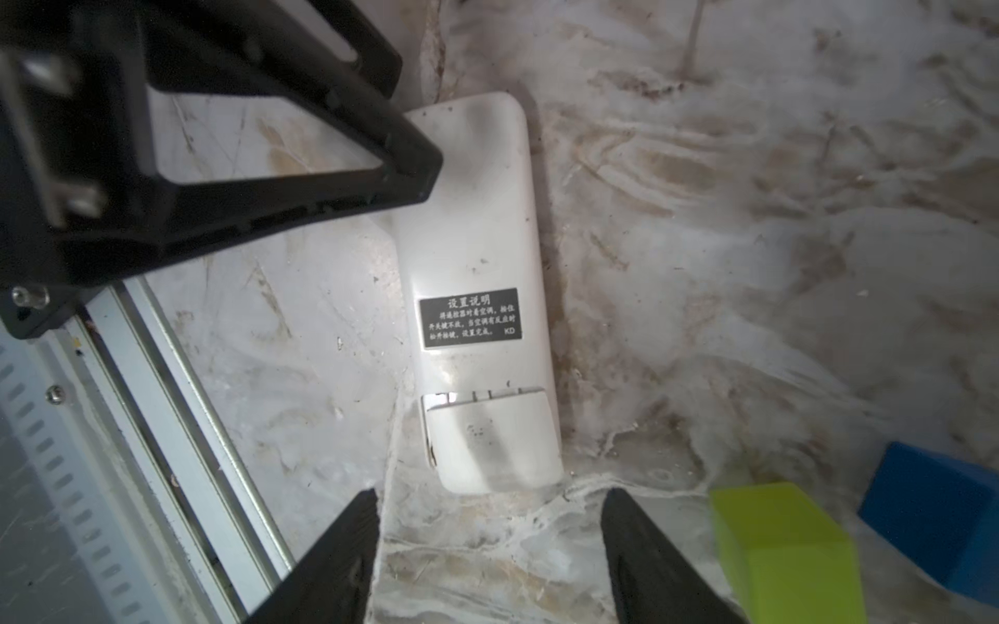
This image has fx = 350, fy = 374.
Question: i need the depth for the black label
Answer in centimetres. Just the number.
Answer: 12.7

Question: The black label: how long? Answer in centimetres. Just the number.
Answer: 3.7

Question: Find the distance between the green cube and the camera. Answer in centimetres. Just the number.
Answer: 10.5

